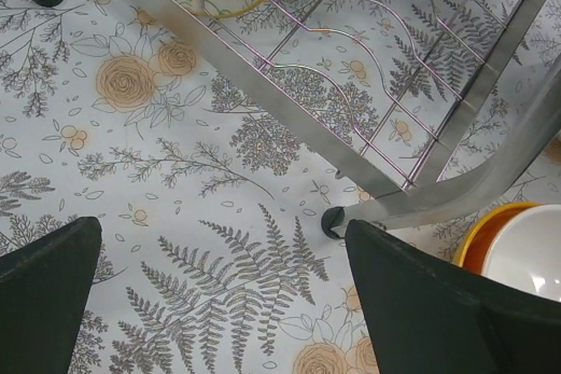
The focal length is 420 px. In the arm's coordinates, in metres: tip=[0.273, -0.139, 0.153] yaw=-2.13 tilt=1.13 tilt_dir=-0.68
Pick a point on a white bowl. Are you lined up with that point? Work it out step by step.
White bowl: pixel (532, 257)
Spot straight below the gripper: (175, 253)
Error right in the picture: about 0.254 m
Error up in the picture: about -0.001 m
Picture right, in the arm's axes = (cos(yaw), sin(yaw)) = (cos(-2.13), sin(-2.13)) = (-0.531, -0.848)
Picture up, in the arm's axes = (-sin(yaw), cos(yaw)) = (0.848, -0.531)
Move = error right * picture right + error up * picture up = 0.254 * (-0.531, -0.848) + (-0.001) * (0.848, -0.531) = (-0.136, -0.215) m
Goal = tip + move = (0.273, -0.139) + (-0.136, -0.215) = (0.137, -0.354) m
Distance to move = sqrt((-0.136)^2 + (-0.215)^2) = 0.254 m
Lined up (within 0.02 m)? 0.254 >= 0.02, so no
